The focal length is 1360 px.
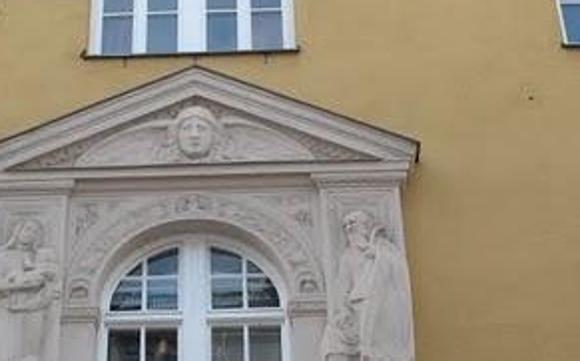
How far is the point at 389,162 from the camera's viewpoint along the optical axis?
10.1 m

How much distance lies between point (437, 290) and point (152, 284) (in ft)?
6.69

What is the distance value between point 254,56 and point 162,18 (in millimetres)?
986

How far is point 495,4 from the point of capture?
1133 cm

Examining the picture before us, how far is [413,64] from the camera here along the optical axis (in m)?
10.9

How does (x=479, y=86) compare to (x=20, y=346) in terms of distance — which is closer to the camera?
(x=20, y=346)

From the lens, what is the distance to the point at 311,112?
1030cm

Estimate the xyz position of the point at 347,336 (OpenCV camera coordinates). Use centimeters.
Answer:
(39, 105, 922)

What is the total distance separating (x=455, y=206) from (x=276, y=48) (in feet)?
6.87

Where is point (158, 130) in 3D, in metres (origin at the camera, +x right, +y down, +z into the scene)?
(-1.00, -0.38, 10.35)

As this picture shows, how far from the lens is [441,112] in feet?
35.0

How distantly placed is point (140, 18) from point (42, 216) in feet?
7.54

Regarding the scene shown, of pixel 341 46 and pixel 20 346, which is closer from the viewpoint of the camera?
pixel 20 346

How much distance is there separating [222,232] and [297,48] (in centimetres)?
183

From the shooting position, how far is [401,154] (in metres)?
10.1

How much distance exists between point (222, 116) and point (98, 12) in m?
1.74

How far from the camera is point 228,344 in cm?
955

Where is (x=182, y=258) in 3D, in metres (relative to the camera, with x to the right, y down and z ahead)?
(-0.79, 0.57, 9.92)

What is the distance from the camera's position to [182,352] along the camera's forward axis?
9436 millimetres

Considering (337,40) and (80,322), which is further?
(337,40)

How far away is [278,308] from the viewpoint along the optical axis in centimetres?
967
